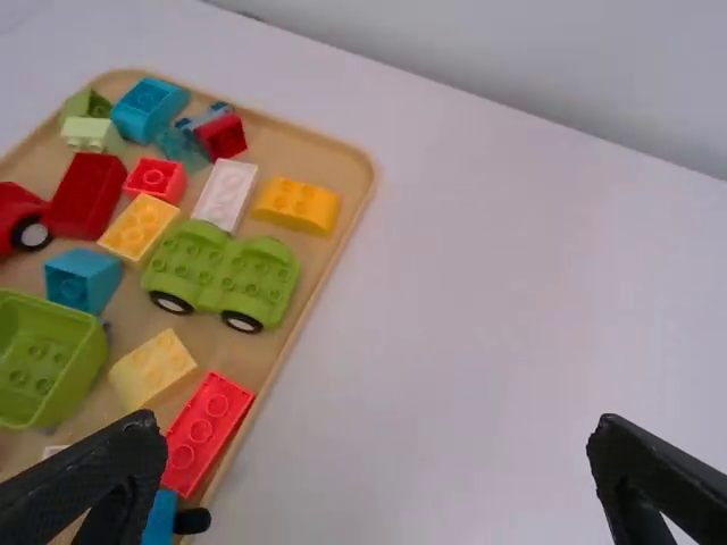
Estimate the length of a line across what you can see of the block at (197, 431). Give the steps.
Real size ≈ 3.4 cm
Edge pixels: (175, 417), (223, 448)
Size in pixels = √((223 − 175)² + (448 − 417)²) = 57 px
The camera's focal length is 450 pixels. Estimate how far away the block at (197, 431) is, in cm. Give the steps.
Depth = focal length × real size / size in pixels = 450 × 3.4 / 57 = 26.8 cm
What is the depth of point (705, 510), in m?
0.063
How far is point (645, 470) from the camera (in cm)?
7.6
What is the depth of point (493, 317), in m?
0.318
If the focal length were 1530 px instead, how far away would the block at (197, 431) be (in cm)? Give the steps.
Depth = focal length × real size / size in pixels = 1530 × 3.4 / 57 = 91.3 cm
